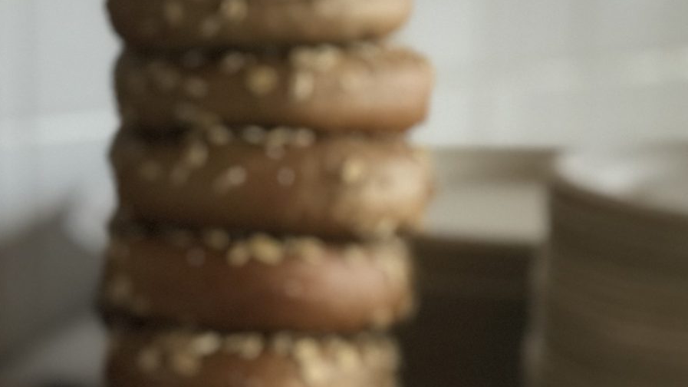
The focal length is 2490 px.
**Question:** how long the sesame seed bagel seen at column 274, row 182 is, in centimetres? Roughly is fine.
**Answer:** 11 centimeters

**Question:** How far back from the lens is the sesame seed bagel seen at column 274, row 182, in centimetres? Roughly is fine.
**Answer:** 86 centimeters

